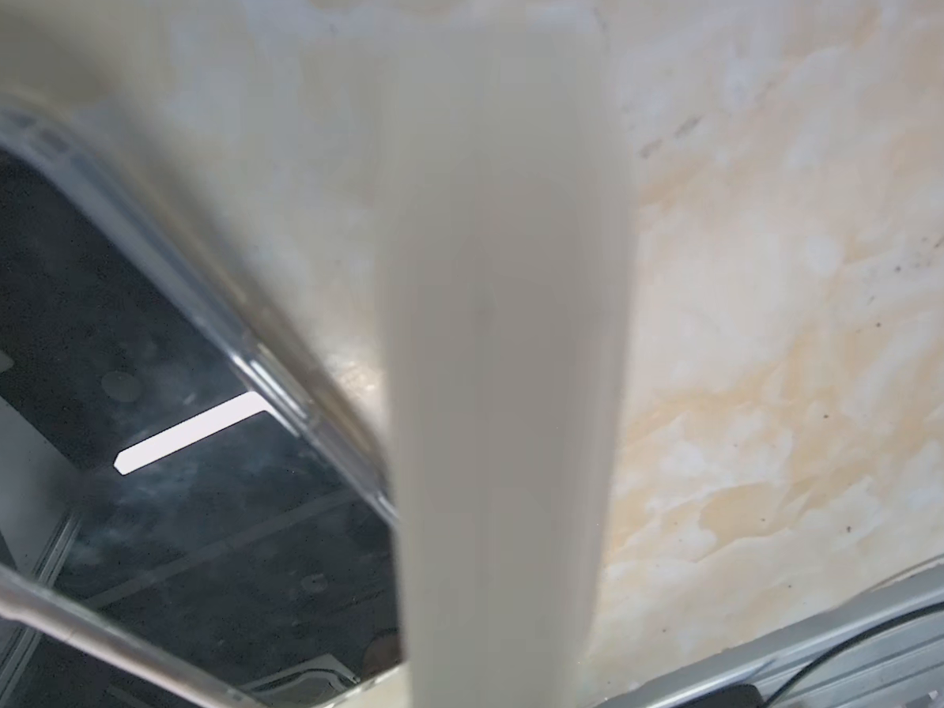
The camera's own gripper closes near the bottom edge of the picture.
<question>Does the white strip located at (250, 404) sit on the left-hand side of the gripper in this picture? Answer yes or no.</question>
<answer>yes</answer>
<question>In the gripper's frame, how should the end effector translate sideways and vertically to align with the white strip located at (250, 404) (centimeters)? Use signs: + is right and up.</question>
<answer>(-4.9, 4.0)</answer>
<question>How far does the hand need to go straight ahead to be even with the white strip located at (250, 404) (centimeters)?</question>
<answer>3.1</answer>
